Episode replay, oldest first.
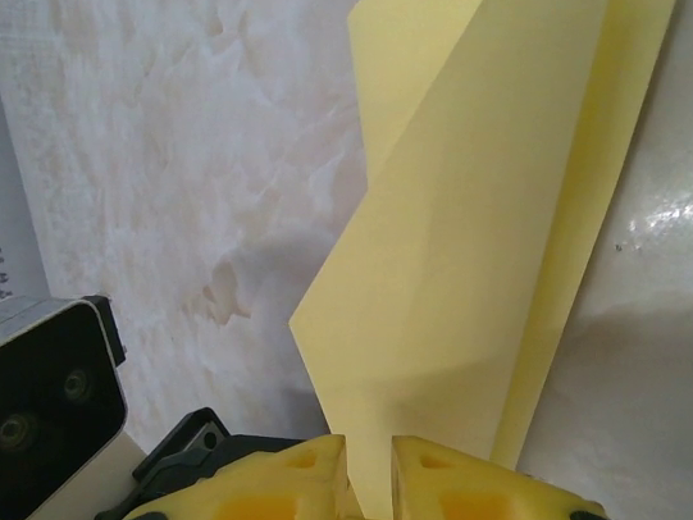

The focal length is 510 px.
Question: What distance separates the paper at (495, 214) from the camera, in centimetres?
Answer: 10.9 cm, roughly.

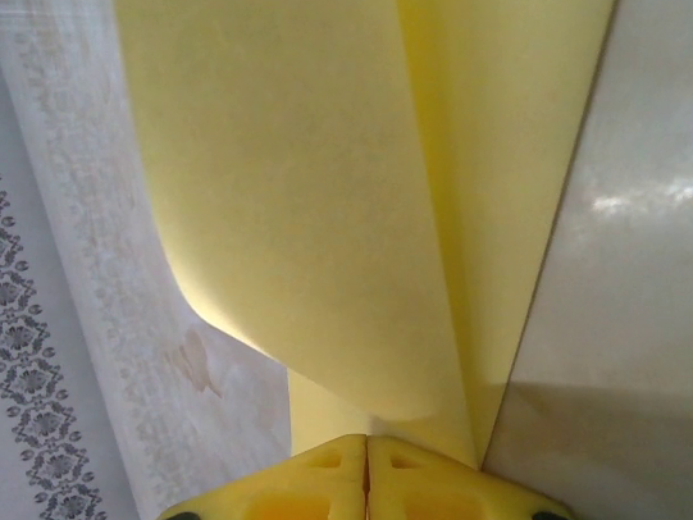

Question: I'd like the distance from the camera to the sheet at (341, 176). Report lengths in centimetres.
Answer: It's 7.7 cm away.

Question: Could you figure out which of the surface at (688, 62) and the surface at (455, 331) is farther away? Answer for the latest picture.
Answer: The surface at (455, 331) sits farther back.

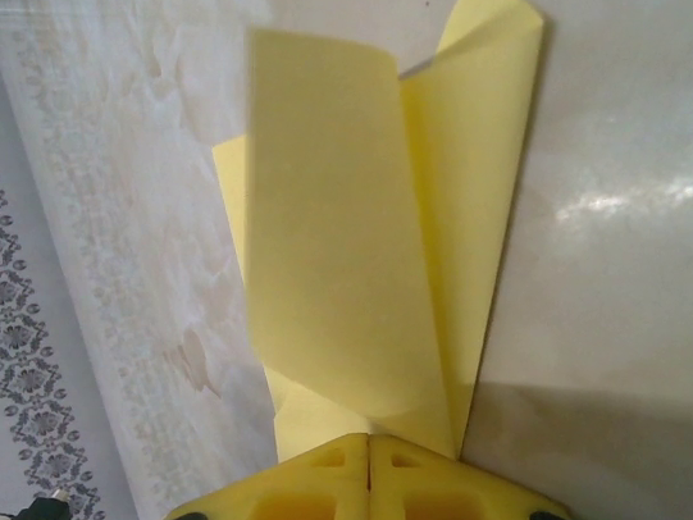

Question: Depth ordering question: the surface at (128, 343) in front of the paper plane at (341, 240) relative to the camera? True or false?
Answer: False.

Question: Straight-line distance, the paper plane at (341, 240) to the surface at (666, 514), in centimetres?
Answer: Approximately 5.4 cm.

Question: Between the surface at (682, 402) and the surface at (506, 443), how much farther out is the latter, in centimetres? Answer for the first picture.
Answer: Around 3.1 cm, I think.

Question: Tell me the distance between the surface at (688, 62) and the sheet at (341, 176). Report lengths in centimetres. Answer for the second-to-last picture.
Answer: ~4.7 cm

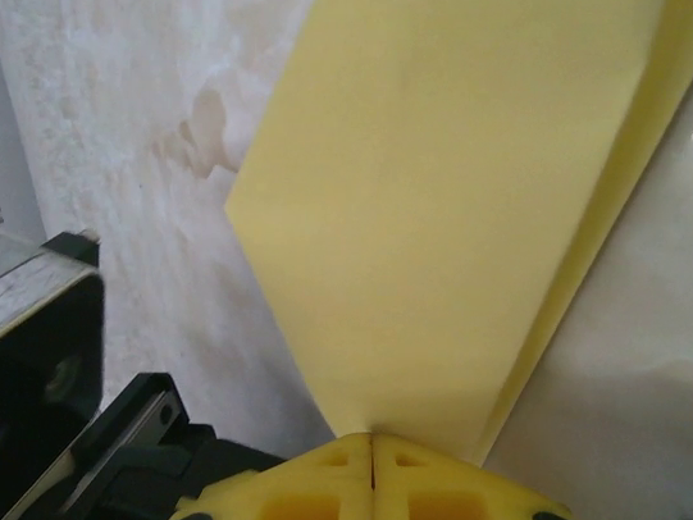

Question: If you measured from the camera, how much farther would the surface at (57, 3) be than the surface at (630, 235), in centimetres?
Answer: Close to 22.1 cm.

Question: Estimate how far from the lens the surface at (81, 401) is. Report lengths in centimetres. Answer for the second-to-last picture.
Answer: Looks like 68.3 cm.

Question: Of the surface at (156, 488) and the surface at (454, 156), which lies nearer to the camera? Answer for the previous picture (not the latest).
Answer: The surface at (454, 156) sits closer.

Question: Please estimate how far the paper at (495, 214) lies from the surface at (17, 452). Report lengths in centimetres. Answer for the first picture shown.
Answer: It comes to 12.0 cm.

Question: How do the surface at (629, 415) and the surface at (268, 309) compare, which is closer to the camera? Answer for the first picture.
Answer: Looks like the surface at (629, 415).

